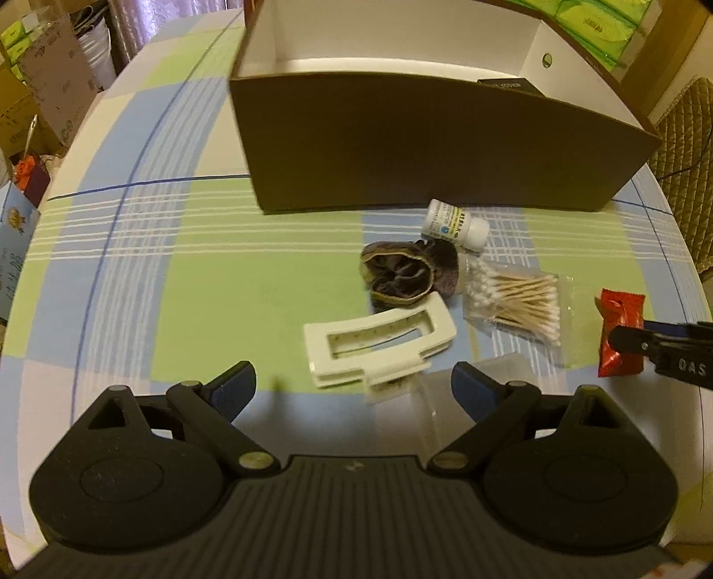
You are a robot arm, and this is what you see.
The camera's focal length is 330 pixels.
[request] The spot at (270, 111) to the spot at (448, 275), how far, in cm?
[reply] Roughly 14.1 cm.
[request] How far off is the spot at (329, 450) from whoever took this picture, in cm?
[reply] Somewhere near 18.1 cm.
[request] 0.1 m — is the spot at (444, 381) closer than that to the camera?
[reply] no
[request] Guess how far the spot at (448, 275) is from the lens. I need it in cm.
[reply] It's about 19.7 cm away.
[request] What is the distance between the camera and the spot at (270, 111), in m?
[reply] Its depth is about 0.159 m.
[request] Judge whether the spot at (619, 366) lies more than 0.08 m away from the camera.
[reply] yes
